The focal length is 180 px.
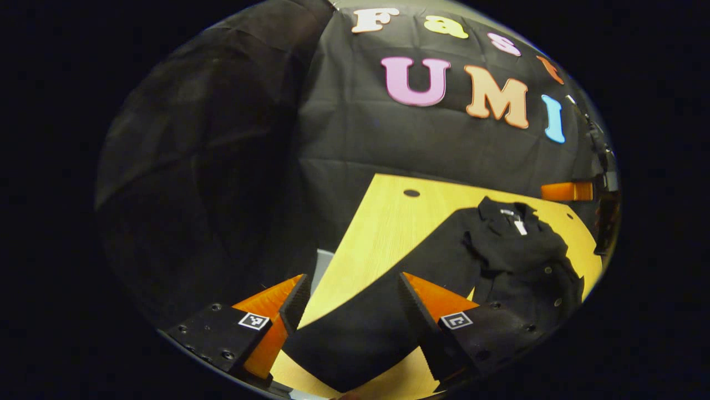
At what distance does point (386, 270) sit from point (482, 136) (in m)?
0.742

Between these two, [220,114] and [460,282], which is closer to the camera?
[460,282]

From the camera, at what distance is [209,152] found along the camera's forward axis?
0.256m

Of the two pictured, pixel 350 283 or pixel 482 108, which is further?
pixel 482 108

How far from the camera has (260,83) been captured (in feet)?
1.107

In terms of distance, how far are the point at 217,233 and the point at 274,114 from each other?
454 millimetres

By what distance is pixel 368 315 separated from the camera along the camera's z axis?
189 millimetres

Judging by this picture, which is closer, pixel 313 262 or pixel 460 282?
pixel 460 282

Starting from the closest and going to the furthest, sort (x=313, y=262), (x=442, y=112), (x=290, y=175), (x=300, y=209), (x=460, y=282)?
(x=460, y=282), (x=442, y=112), (x=290, y=175), (x=300, y=209), (x=313, y=262)

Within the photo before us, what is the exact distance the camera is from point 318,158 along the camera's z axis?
821mm

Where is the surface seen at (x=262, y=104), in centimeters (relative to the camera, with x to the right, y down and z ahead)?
(-27.5, -32.8, 39.1)

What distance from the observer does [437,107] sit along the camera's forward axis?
587 millimetres

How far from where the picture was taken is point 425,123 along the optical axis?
64.2 centimetres

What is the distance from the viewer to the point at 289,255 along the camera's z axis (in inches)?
28.74

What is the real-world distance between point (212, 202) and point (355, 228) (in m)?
0.327

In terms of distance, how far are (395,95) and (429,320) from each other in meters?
0.832

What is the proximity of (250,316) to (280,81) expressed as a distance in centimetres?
69.7

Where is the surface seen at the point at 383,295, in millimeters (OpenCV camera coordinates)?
(41, 153, 220)

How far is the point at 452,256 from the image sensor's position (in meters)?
0.272

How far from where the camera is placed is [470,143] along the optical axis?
0.606m

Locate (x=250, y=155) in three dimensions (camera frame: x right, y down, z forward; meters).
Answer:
(-0.293, -0.148, 0.415)

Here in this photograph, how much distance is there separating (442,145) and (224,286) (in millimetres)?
958

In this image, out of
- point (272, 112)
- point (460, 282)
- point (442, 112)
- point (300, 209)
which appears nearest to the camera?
point (460, 282)
